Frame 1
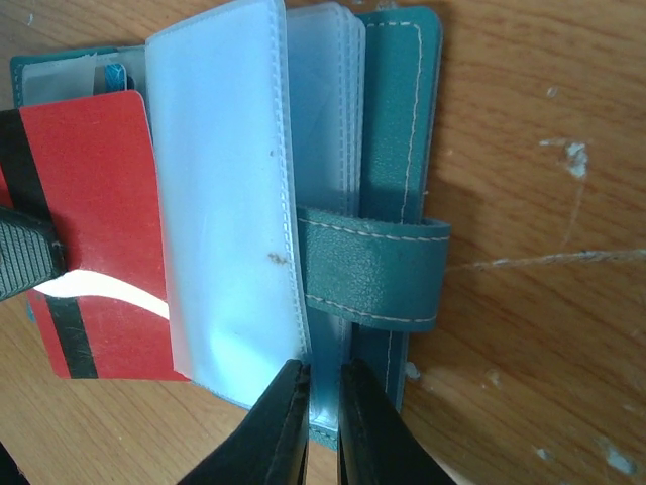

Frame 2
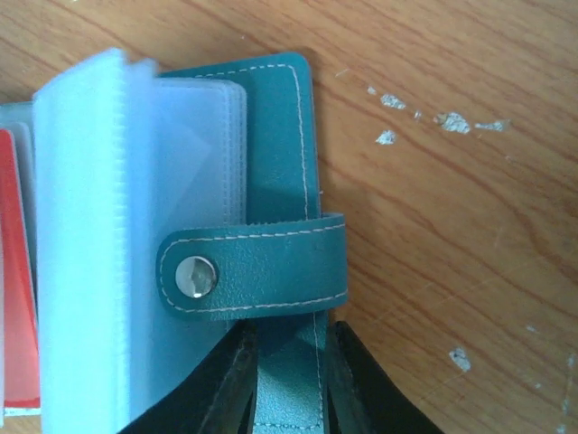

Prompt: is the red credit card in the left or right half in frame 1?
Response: left

